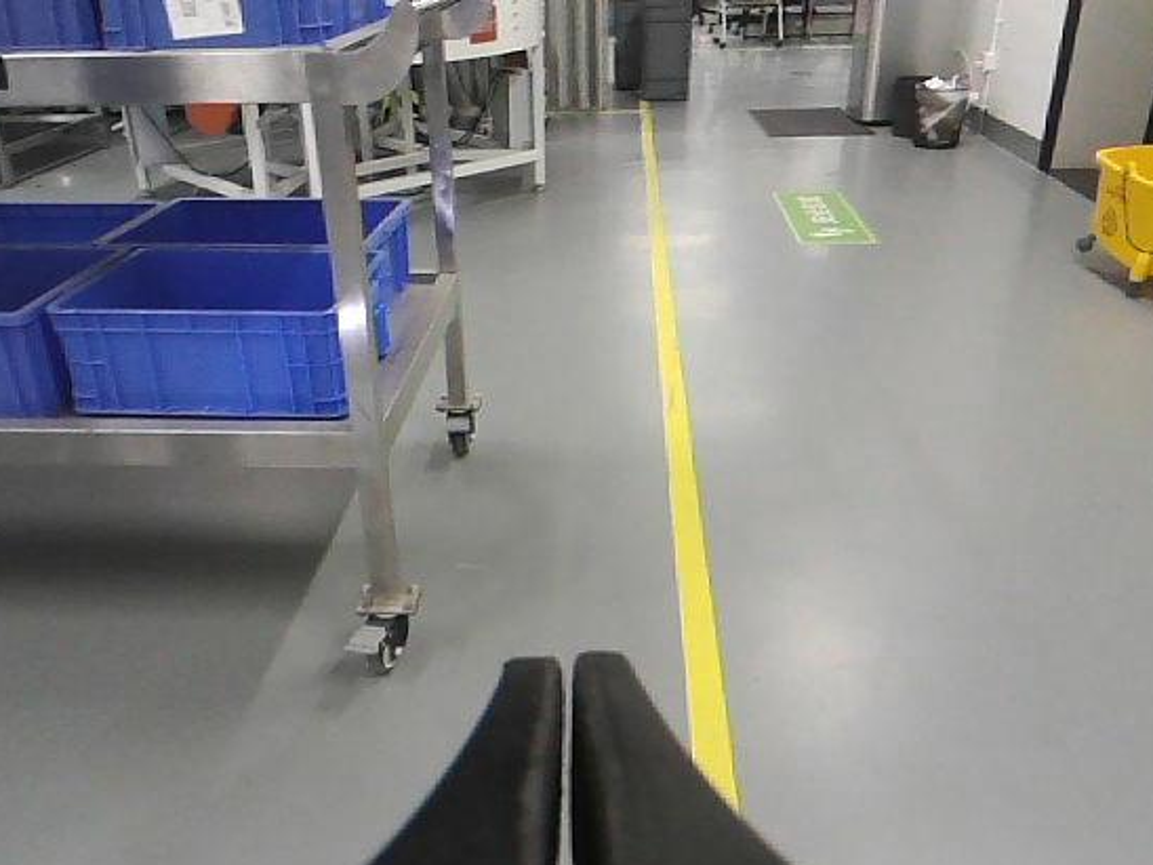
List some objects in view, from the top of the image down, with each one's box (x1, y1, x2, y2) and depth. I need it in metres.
1. blue plastic bin: [107, 198, 412, 293]; 1.994 m
2. blue plastic bin: [50, 248, 347, 417]; 1.459 m

